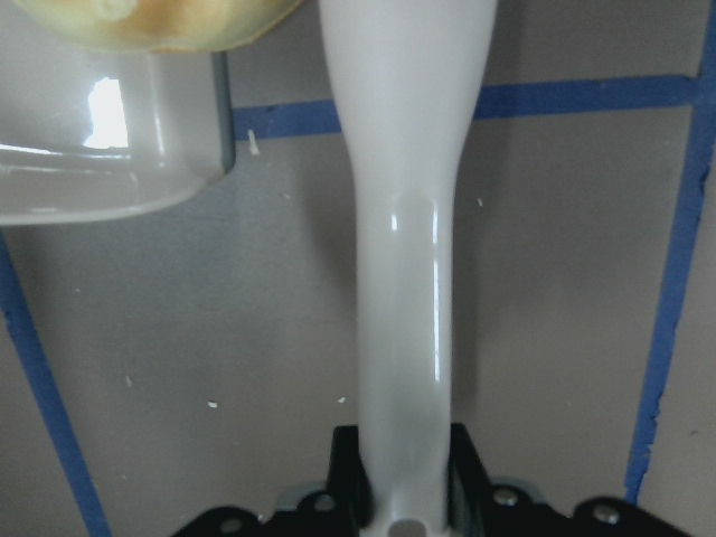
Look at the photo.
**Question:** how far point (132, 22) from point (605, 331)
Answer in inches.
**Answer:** approx. 7.4 inches

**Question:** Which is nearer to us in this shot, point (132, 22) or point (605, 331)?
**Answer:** point (132, 22)

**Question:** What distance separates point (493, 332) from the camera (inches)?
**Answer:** approx. 7.8 inches

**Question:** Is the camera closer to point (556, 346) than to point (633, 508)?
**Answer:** no

